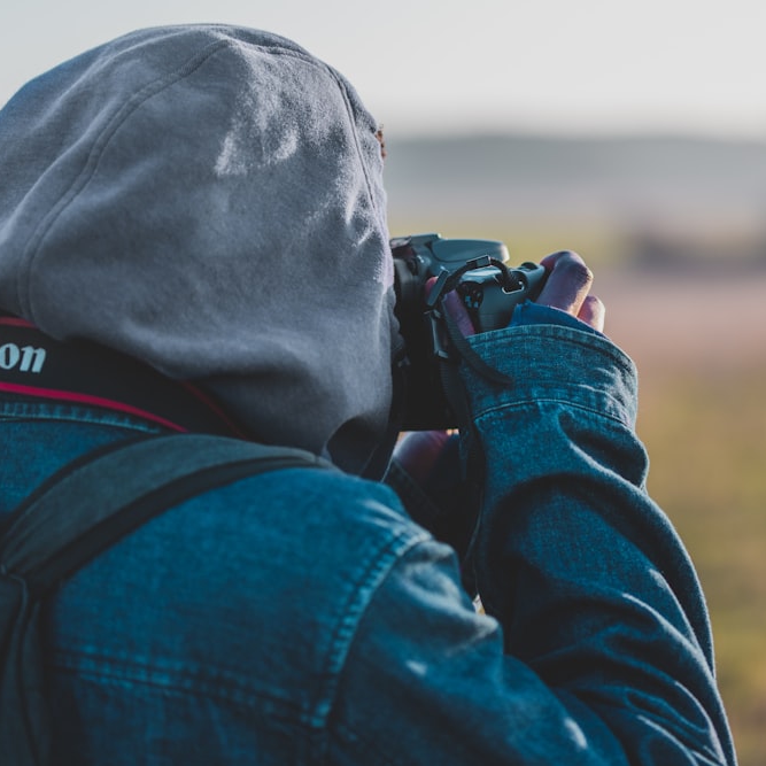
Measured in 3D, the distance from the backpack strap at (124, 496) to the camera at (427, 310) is 10.4 in.
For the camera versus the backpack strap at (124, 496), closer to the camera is the backpack strap.
